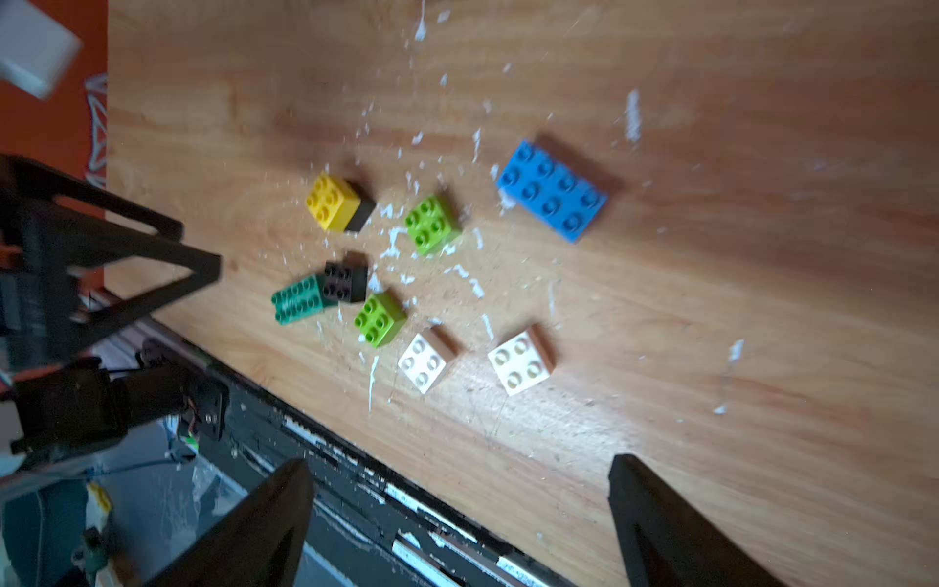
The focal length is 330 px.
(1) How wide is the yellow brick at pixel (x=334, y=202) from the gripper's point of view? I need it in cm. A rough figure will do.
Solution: My estimate is 4 cm.
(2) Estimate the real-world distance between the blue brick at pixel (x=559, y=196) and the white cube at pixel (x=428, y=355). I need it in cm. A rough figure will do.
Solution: The distance is about 14 cm.
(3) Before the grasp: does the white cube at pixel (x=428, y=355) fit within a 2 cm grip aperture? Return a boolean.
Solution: False
